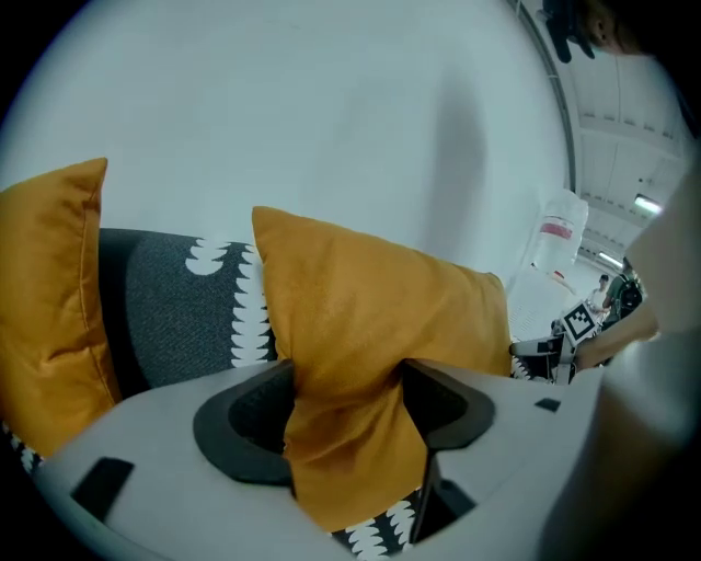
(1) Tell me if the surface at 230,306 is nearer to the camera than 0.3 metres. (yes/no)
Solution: Yes.
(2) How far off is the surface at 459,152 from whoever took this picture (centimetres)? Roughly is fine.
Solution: Looks like 28 centimetres.
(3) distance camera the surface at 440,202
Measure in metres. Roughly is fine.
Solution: 0.32 metres or so.
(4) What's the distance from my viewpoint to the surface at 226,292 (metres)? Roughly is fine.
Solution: Around 0.17 metres.
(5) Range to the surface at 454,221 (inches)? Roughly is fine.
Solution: Estimated at 14 inches.
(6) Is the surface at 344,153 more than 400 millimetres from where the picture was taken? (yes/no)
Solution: No.
